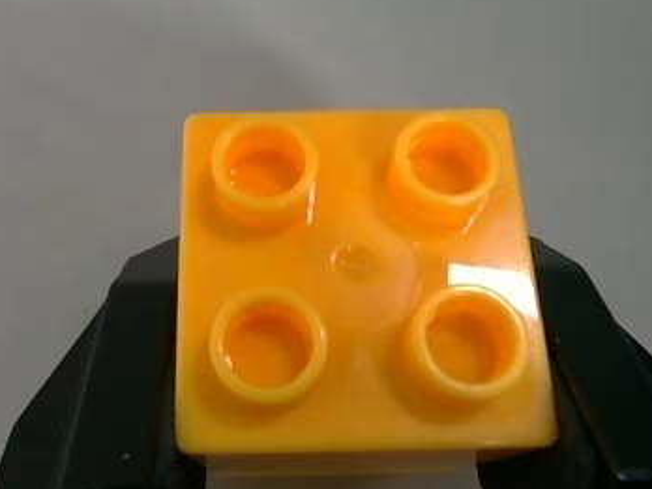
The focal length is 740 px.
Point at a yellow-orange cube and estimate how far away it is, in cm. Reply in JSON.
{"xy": [362, 332], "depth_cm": 6.8}
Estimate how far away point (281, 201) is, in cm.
7.0
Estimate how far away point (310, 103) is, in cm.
12.0
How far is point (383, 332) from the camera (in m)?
0.07
